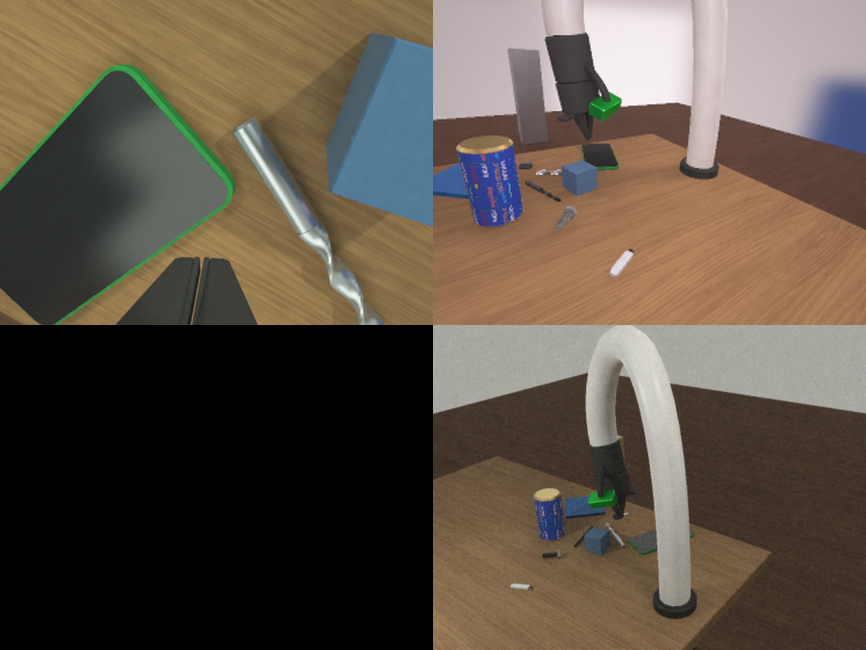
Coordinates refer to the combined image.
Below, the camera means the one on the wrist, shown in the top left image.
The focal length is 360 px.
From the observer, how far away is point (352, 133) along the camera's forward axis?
0.099 m

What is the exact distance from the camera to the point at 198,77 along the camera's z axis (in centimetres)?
15.0

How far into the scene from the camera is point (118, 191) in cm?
17.2

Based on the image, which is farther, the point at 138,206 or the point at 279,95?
the point at 138,206

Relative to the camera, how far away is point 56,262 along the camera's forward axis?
7.87 inches

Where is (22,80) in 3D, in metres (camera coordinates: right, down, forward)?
(-0.090, -0.038, 0.173)

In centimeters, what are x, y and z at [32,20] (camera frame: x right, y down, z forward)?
(-8.0, -6.2, 16.1)

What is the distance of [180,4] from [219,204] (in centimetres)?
8.4

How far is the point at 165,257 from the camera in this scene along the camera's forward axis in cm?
19.0

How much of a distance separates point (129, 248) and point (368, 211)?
0.381ft

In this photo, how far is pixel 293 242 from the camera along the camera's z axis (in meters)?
0.167

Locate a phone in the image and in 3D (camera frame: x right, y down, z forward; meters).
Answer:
(96, 198), at (-0.058, 0.017, 0.177)

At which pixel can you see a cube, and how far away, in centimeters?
(430, 136), 9.2 centimeters

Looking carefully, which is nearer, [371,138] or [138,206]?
[371,138]

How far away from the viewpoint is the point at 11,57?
0.170 metres

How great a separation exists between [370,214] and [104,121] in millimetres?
123

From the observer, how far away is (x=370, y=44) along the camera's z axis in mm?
120

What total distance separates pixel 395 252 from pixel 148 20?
14.6 cm
